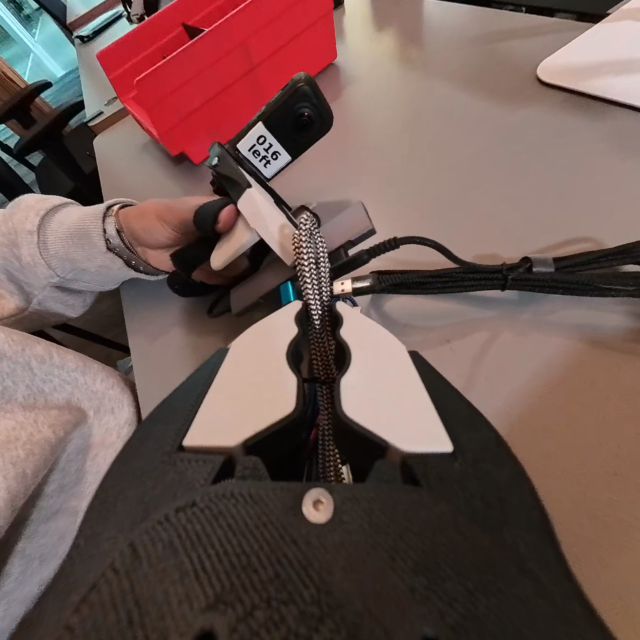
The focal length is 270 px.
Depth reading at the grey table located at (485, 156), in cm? 24.4cm
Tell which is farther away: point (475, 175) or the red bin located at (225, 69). the red bin located at (225, 69)
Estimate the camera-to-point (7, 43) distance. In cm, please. 369.3cm
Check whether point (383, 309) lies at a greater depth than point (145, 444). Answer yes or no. yes
